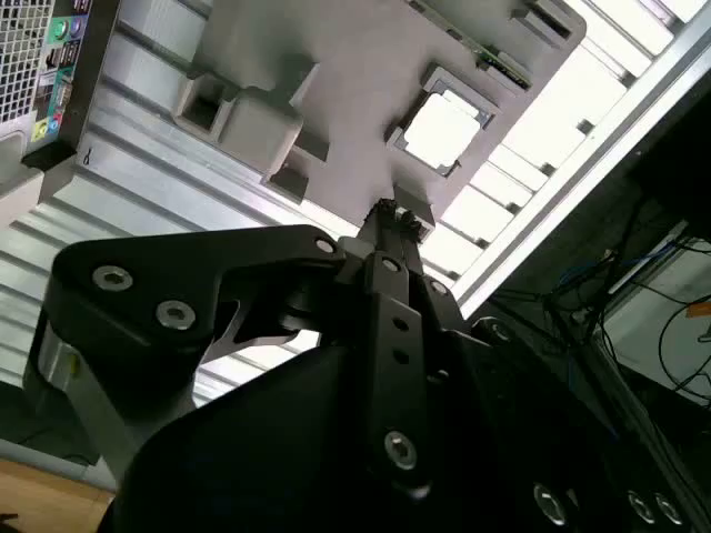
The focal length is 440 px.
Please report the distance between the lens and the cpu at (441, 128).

Estimated at 30.9 cm.

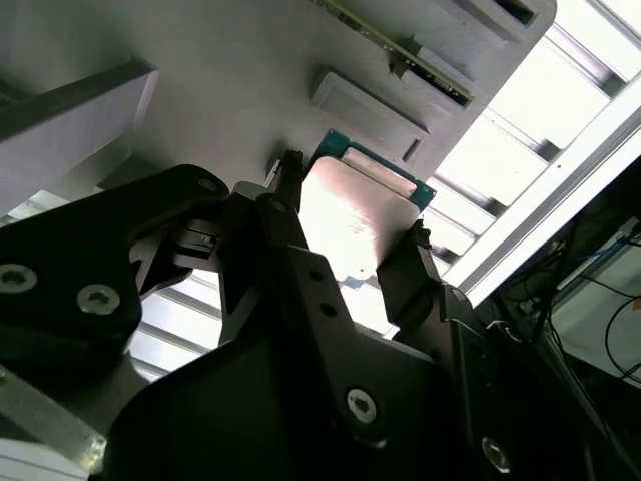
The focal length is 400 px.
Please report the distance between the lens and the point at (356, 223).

Estimated at 14.2 cm.

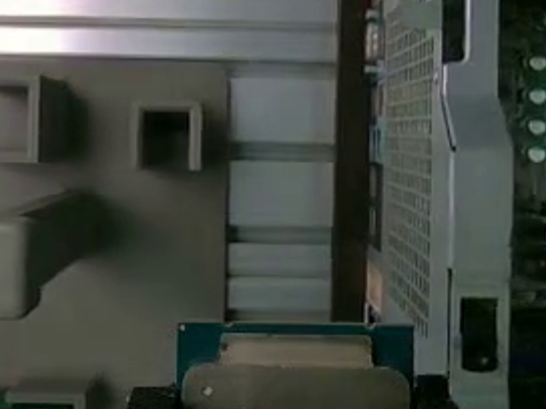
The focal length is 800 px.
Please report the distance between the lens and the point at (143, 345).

Estimated at 38.3 cm.

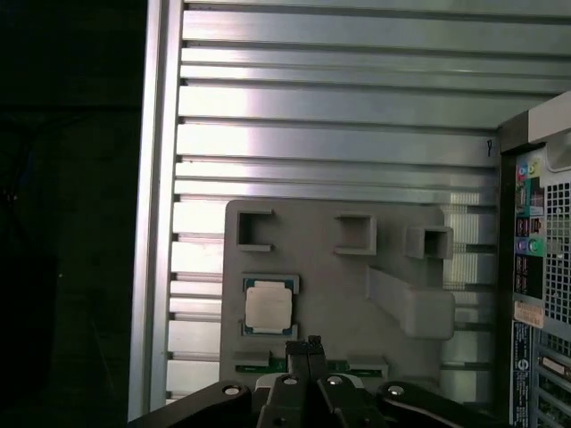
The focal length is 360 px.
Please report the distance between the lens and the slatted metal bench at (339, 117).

Estimated at 36.1 cm.

